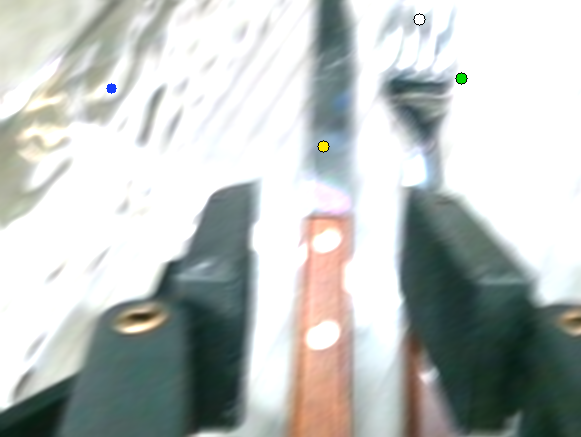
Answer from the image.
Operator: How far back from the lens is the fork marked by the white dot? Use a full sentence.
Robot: The z-distance from the camera to the fork marked by the white dot is 20.6 cm.
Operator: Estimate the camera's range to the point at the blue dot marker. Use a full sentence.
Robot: The image puts the point at the blue dot marker at a depth of 13.5 cm.
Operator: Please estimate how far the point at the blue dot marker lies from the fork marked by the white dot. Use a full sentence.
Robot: Between the point at the blue dot marker and the fork marked by the white dot, the distance is 12.3 cm.
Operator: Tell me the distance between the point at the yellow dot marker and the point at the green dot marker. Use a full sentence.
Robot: The distance of the point at the yellow dot marker from the point at the green dot marker is about 5.9 cm.
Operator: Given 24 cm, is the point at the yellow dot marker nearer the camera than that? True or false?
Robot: True.
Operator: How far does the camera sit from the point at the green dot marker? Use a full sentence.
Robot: The image puts the point at the green dot marker at a depth of 19.7 cm.
